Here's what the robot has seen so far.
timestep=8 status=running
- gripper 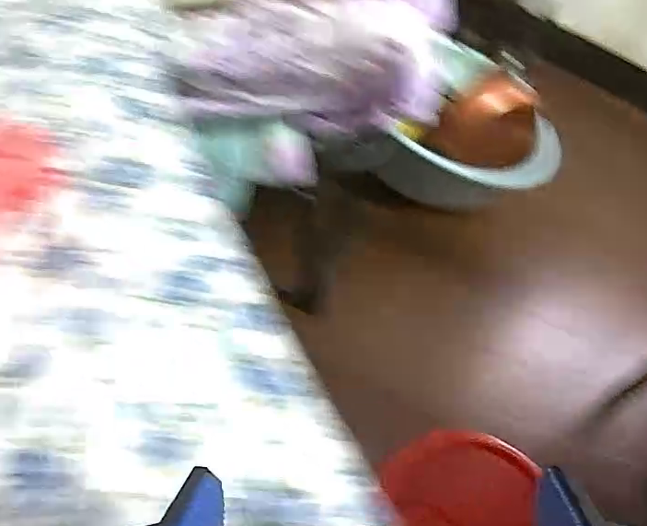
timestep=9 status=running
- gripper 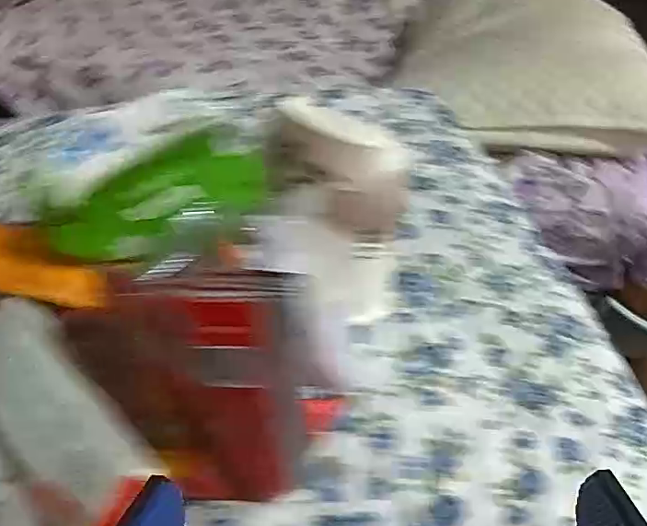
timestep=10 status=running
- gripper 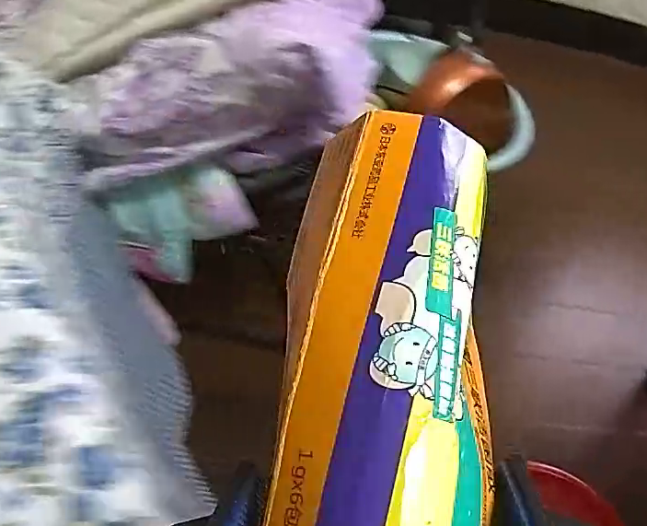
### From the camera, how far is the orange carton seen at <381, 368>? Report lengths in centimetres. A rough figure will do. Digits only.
10

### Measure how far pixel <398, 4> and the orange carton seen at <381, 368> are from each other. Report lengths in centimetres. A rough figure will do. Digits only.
116

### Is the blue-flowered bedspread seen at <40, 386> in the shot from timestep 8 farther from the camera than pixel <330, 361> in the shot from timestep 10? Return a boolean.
True

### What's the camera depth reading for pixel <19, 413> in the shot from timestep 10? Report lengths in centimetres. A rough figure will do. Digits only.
15

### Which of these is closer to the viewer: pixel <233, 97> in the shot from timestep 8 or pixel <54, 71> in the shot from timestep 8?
pixel <54, 71> in the shot from timestep 8

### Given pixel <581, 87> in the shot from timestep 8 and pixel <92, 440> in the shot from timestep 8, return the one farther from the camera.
pixel <581, 87> in the shot from timestep 8

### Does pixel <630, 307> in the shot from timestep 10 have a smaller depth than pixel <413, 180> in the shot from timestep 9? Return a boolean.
False

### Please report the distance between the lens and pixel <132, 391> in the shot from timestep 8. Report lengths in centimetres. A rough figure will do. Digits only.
19

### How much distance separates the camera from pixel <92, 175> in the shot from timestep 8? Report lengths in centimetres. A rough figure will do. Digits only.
24

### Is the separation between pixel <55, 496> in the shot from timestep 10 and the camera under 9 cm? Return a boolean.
False

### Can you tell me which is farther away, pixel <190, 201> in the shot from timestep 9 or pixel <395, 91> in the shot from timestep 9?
pixel <395, 91> in the shot from timestep 9

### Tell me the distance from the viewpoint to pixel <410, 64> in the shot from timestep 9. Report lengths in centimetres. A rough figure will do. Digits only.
76

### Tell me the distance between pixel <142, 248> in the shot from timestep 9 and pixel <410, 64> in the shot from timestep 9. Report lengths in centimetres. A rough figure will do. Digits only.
65

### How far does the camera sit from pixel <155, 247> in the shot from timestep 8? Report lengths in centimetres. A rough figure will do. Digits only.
22

